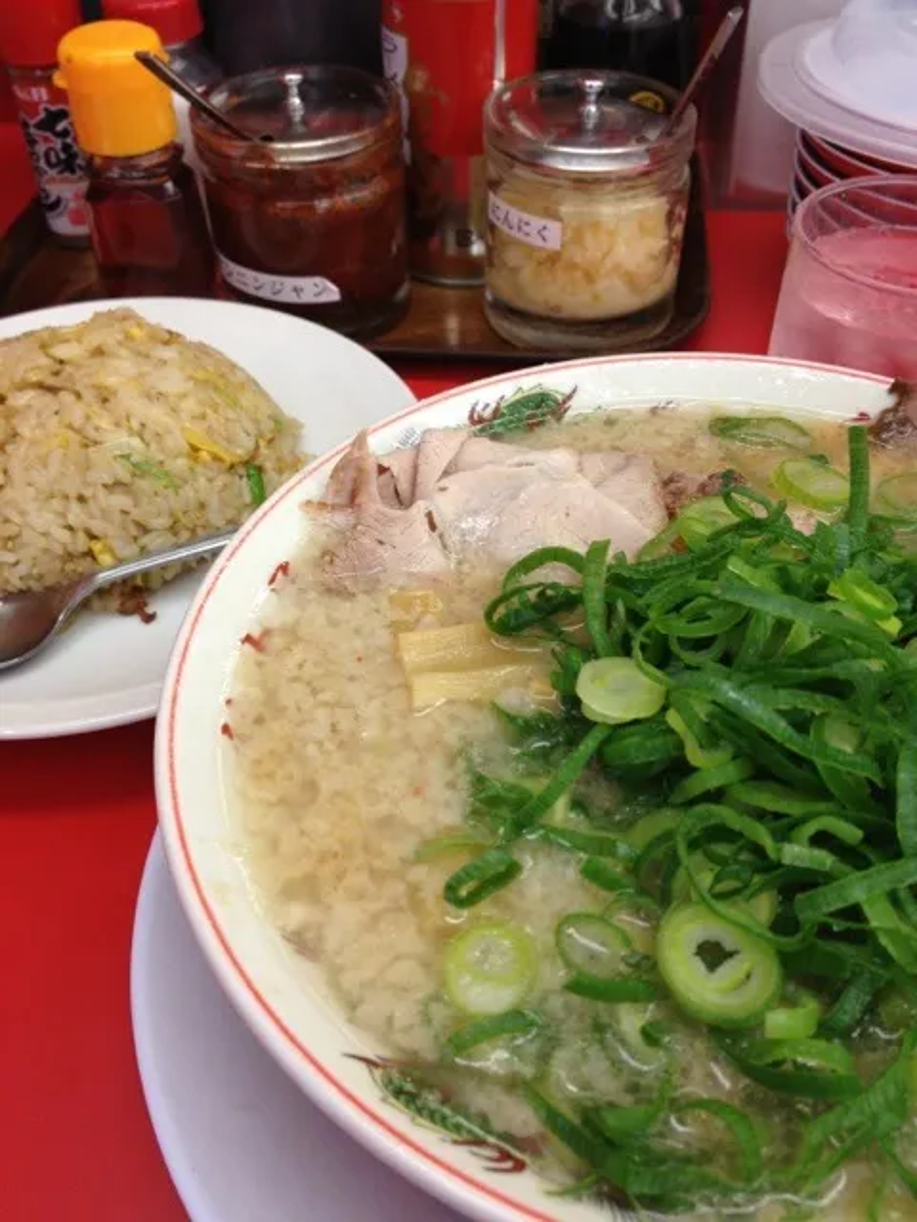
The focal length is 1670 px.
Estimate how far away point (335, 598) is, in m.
0.467
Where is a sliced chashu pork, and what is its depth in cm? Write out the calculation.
Pixel: (480, 503)
Endpoints: (323, 506), (660, 495)
Span in pixels = sqrt((660 - 323)^2 + (506 - 495)^2) = 337 px
Physical span ≈ 9.6 cm
Distance from the camera = focal length * physical span / span in pixels = 1670 * 9.6 / 337 = 47.6 cm
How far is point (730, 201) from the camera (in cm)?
74.7
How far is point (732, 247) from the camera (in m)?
0.708
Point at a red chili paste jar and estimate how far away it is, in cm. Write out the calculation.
Pixel: (310, 195)
Endpoints: (276, 69), (350, 335)
Span in pixels = sqrt((350 - 276)^2 + (335 - 69)^2) = 276 px
Physical span ≈ 10.1 cm
Distance from the camera = focal length * physical span / span in pixels = 1670 * 10.1 / 276 = 61.1 cm
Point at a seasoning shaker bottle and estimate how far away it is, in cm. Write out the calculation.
Pixel: (134, 167)
Endpoints: (96, 21), (167, 294)
Span in pixels = sqrt((167 - 96)^2 + (294 - 21)^2) = 282 px
Physical span ≈ 10.4 cm
Distance from the camera = focal length * physical span / span in pixels = 1670 * 10.4 / 282 = 61.6 cm
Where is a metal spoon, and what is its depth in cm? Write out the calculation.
Pixel: (191, 94)
Endpoints: (134, 52), (260, 142)
Span in pixels = sqrt((260 - 134)^2 + (142 - 52)^2) = 155 px
Physical span ≈ 5.2 cm
Distance from the camera = focal length * physical span / span in pixels = 1670 * 5.2 / 155 = 56.0 cm
